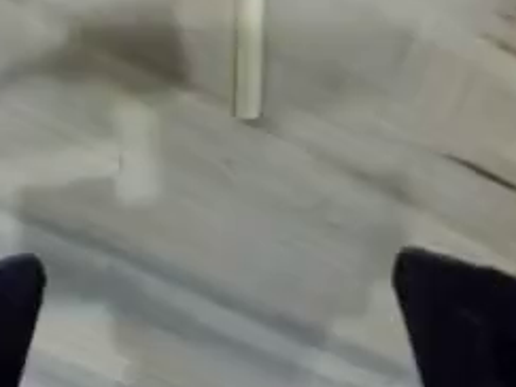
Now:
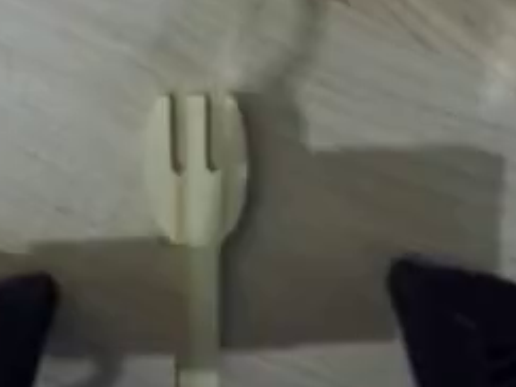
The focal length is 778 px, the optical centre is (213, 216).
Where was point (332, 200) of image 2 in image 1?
out of view
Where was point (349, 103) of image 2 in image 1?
out of view
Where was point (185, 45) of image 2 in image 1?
out of view
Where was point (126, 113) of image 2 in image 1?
out of view
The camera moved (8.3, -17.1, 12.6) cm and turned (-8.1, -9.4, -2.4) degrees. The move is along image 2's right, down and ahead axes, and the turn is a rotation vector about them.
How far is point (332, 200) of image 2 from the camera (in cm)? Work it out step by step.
Same point in image 1: out of view, so can't triangulate
Depth ≈ 19.8 cm
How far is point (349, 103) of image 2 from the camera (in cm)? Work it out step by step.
Same point in image 1: out of view, so can't triangulate
Depth ≈ 18.8 cm
